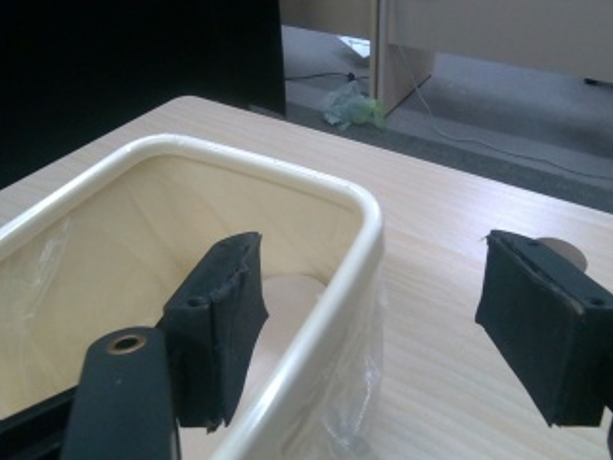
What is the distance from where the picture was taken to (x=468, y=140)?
1598 mm

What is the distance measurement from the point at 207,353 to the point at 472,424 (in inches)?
9.53

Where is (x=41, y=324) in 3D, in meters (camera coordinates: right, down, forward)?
(-0.136, 0.049, 0.222)

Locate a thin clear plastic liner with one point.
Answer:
(351, 382)

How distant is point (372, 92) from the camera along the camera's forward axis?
1.688m

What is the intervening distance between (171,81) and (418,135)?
0.960 metres

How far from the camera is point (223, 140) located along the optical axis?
53.2 centimetres

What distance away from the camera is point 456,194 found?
1.374 feet

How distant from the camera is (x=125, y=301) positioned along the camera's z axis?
26.8 centimetres

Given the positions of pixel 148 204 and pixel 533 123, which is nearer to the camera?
pixel 148 204

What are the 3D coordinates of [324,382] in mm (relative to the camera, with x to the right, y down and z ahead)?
(7, 58, 159)

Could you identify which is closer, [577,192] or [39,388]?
[39,388]

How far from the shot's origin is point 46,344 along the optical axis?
228 millimetres

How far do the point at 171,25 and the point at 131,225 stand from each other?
102.4 centimetres

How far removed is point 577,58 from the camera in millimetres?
1255

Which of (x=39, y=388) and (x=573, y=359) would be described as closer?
(x=573, y=359)

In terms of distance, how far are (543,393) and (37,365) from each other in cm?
24.0

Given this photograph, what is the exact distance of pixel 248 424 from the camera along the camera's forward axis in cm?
12.2
